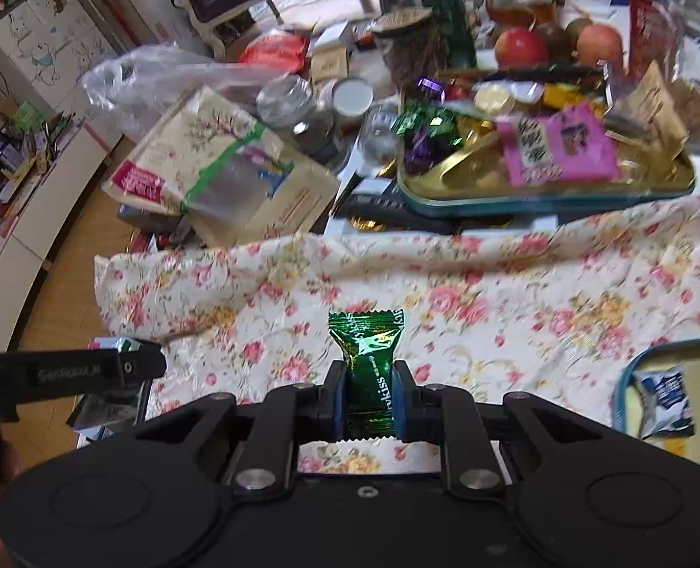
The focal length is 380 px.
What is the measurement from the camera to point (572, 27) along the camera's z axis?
1.339 ft

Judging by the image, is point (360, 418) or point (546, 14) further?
point (546, 14)

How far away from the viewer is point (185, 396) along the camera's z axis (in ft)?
1.257

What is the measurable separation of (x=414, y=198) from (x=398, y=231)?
0.050m

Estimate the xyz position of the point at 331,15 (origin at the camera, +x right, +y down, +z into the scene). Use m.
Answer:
(-0.131, -1.574, 1.838)

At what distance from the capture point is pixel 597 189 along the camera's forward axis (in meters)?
0.275

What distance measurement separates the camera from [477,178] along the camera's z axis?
32.7cm

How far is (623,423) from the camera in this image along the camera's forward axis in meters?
0.195

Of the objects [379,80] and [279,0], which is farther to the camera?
[279,0]

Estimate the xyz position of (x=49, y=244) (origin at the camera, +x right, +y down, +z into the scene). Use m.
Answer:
(-1.566, -0.194, 1.517)

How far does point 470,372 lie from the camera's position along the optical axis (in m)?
0.288

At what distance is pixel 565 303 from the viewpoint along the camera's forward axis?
28.2cm

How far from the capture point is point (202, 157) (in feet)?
1.257

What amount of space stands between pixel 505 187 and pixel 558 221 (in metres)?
0.058

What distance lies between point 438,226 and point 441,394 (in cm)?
25.9

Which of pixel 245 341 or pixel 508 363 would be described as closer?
pixel 508 363

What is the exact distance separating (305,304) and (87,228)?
1731 mm

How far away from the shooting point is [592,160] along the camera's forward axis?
0.277 meters

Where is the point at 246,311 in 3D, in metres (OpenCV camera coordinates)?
(-0.112, 0.030, 0.399)

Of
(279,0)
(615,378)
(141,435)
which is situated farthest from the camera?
(279,0)

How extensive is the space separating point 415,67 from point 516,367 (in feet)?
1.260

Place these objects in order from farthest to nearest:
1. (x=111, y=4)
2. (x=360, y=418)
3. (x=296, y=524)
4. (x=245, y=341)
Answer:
(x=111, y=4) → (x=245, y=341) → (x=360, y=418) → (x=296, y=524)

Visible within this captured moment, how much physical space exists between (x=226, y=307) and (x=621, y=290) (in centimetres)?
38.5
